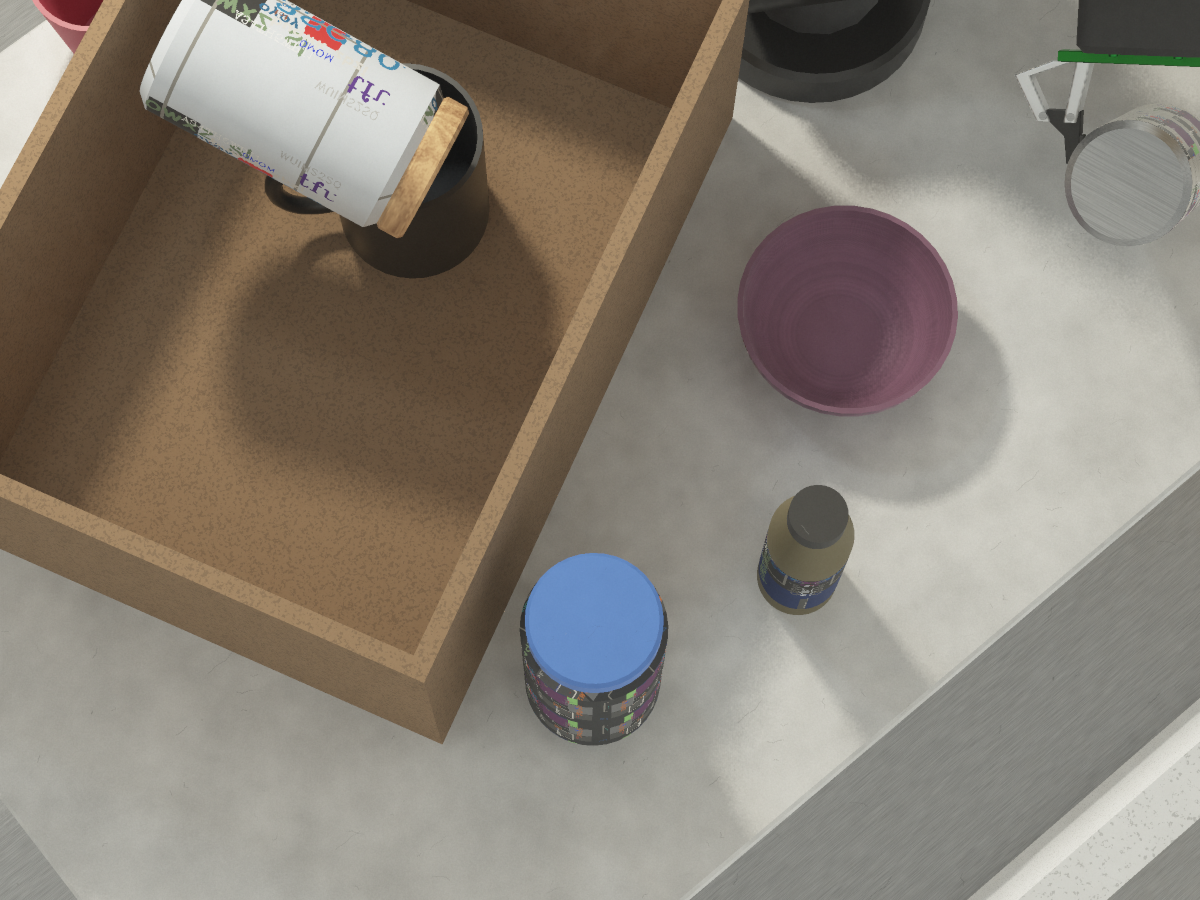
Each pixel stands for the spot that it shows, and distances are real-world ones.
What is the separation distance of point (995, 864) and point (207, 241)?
2.979 ft

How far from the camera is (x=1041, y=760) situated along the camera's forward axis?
6.712 ft

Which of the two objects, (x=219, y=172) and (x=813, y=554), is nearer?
(x=813, y=554)

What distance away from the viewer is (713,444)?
141.5 centimetres

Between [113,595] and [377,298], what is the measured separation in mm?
223

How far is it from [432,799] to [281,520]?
0.576 ft

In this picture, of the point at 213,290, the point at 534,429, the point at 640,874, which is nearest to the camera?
the point at 534,429

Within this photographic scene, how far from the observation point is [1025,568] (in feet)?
4.582

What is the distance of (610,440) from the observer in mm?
1416

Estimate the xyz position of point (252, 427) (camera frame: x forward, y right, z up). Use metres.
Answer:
(1.413, -0.193, 0.013)

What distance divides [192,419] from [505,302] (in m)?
0.187

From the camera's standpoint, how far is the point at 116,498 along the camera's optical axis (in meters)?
1.401

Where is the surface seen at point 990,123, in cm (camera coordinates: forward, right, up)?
(147.2, 22.6, 18.9)

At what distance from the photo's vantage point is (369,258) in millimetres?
1429

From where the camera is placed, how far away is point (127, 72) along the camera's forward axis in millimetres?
1349

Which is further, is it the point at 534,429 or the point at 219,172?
the point at 219,172

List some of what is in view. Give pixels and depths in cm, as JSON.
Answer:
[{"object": "can", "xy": [1136, 175], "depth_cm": 131.9}, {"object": "bowl", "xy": [847, 310], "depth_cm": 143.4}]

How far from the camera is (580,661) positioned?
1.226 metres
